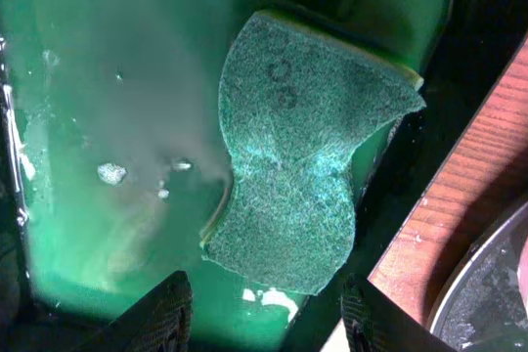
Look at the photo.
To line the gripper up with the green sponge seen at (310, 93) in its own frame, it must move 4.9 centimeters up.
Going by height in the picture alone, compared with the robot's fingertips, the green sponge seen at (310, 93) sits higher.
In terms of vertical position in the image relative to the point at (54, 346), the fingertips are further up.
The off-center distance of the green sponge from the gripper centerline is 1.6 centimeters to the right.
